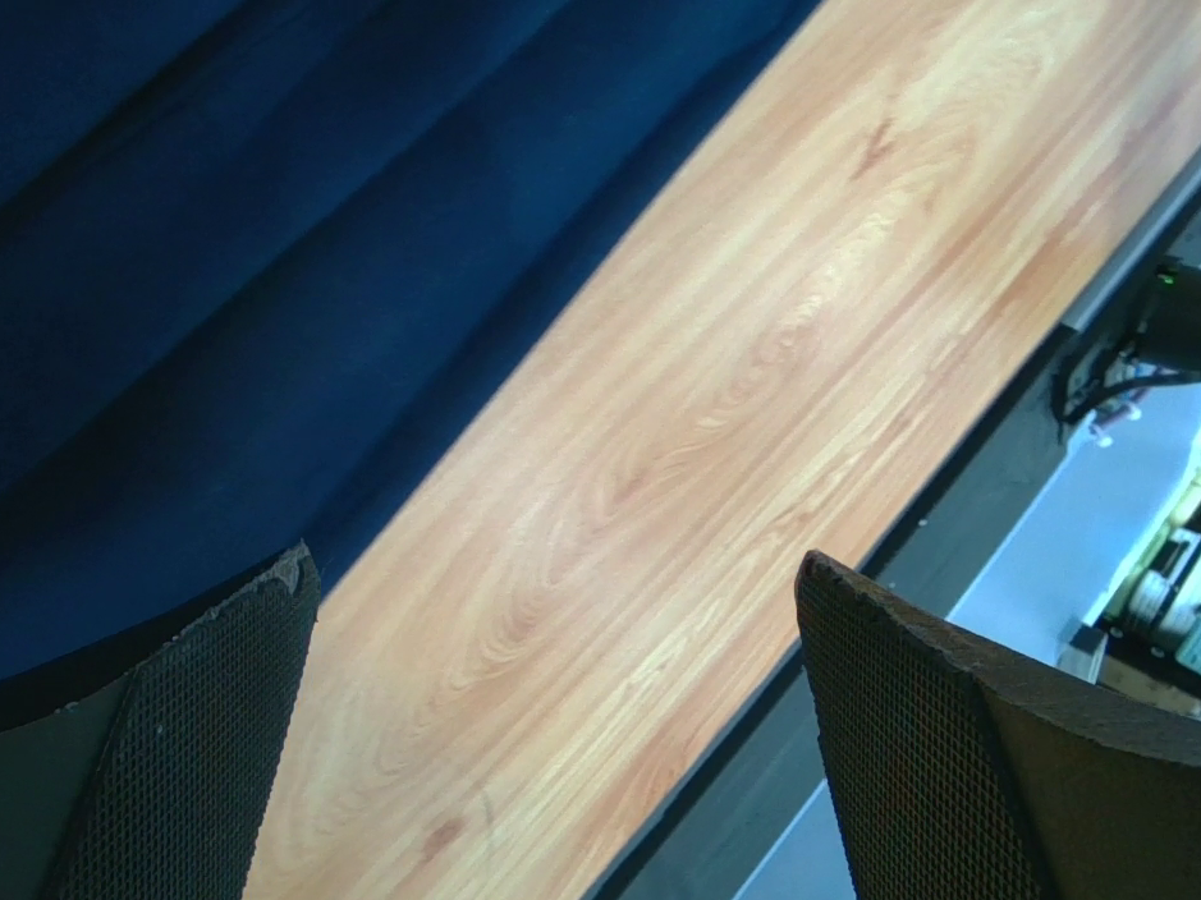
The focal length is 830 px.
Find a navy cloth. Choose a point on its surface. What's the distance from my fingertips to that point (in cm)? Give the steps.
Where the fingertips would meet: pixel (553, 574), depth: about 14.9 cm
Navy cloth: pixel (173, 375), depth: about 14.9 cm
Ahead = object depth - fingertip depth = 14.9 - 14.9 = 0.0 cm
Right of the fingertips: about -6.9 cm
Down from the fingertips: about -3.6 cm
Straight-line distance = sqrt(ahead^2 + right^2 + down^2) = sqrt(0.0^2 + (-6.9)^2 + (-3.6)^2) = 7.8 cm
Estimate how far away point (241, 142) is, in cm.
14.2
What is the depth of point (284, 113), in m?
0.144
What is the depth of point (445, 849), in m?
0.269
